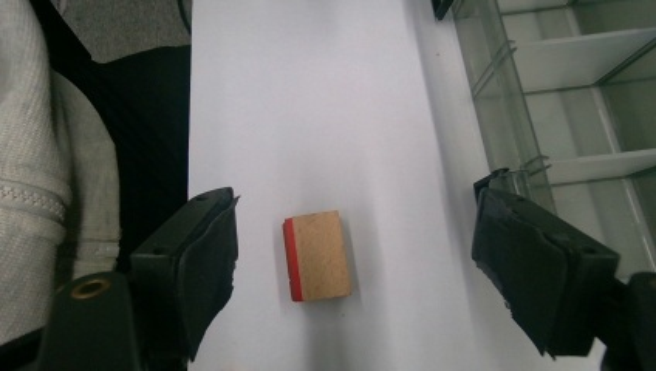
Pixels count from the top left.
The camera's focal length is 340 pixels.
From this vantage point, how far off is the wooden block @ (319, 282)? 13.8cm.
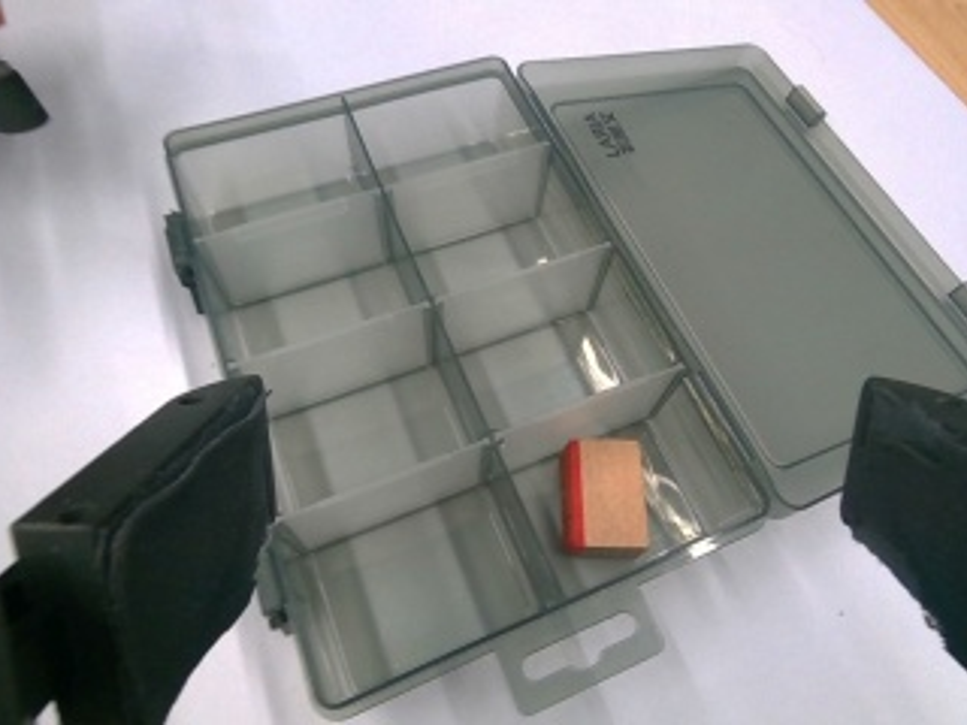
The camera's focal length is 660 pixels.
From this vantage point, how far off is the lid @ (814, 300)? 26.1cm.
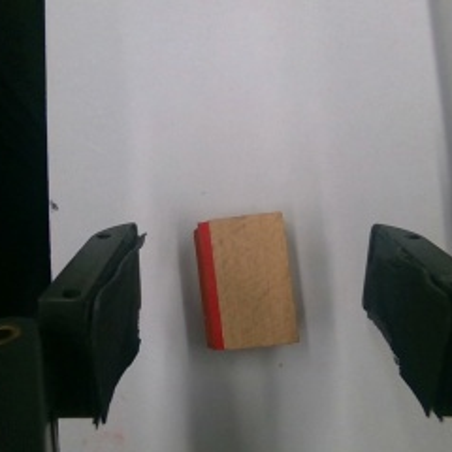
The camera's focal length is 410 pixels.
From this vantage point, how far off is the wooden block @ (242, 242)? 11.1cm.
